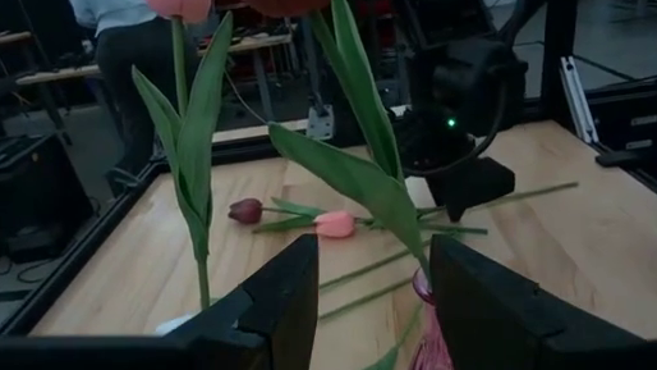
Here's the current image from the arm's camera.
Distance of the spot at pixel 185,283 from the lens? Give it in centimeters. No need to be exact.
48 cm
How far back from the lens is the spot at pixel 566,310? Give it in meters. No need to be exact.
0.06 m
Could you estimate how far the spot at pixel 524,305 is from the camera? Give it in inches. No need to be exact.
3 in
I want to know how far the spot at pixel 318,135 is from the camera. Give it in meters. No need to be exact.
0.78 m
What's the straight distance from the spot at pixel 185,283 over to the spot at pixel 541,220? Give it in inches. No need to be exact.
16 in
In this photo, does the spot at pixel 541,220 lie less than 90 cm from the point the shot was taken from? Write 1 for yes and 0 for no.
1
